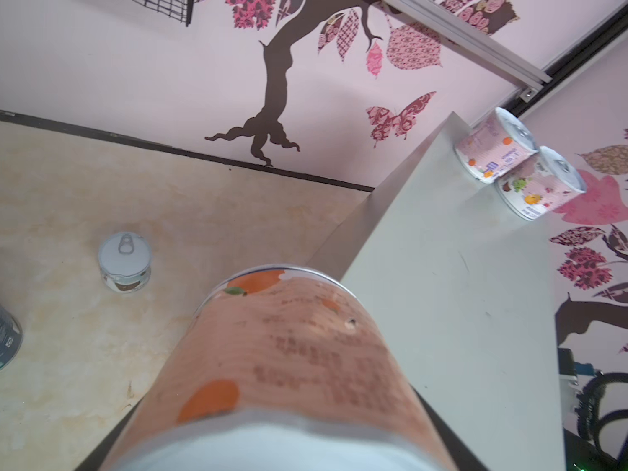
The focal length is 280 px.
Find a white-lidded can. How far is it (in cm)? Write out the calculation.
Location: (125, 254)
Endpoints: (125, 232), (125, 292)
Apparent span = 292 - 232 = 60 px
Real span ≈ 8.9 cm
Distance = focal length · real span / apparent span = 280 · 8.9 / 60 = 41.5 cm
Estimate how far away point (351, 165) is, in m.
0.866
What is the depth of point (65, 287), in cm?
43.4
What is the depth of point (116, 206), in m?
0.528
